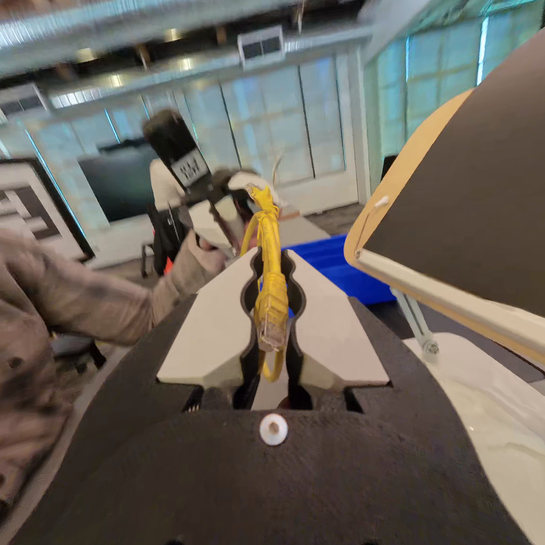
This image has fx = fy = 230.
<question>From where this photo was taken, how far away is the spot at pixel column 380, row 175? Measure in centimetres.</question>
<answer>479.7 cm.</answer>
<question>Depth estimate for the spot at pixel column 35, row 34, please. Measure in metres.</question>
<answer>2.282 m.</answer>
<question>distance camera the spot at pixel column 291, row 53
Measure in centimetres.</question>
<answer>371.2 cm.</answer>
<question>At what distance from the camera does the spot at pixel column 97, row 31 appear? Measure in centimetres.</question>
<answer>238.6 cm.</answer>
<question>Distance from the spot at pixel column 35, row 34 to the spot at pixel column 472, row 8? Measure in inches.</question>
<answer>235.7 in.</answer>
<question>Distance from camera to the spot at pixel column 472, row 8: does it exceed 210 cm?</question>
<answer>Yep.</answer>
